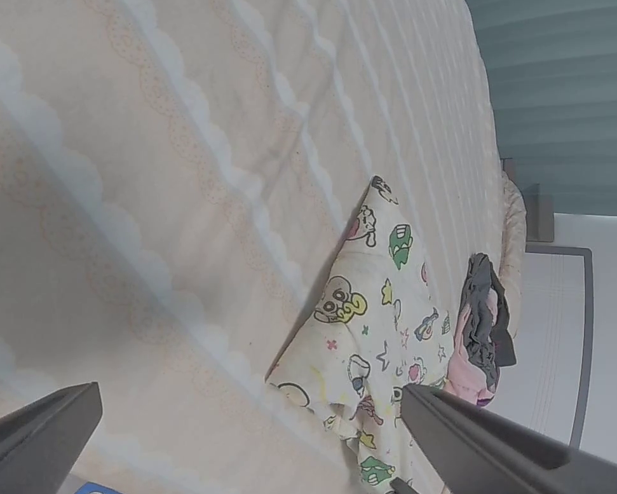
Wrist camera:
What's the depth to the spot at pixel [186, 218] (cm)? Around 15.9 cm
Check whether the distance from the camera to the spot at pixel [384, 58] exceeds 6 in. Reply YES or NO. YES
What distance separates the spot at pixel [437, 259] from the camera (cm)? Around 54.4 cm
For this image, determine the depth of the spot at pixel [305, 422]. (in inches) Around 10.3 in
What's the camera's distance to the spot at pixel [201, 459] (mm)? Around 180 mm
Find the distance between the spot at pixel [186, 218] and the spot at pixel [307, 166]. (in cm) Around 11.1 cm
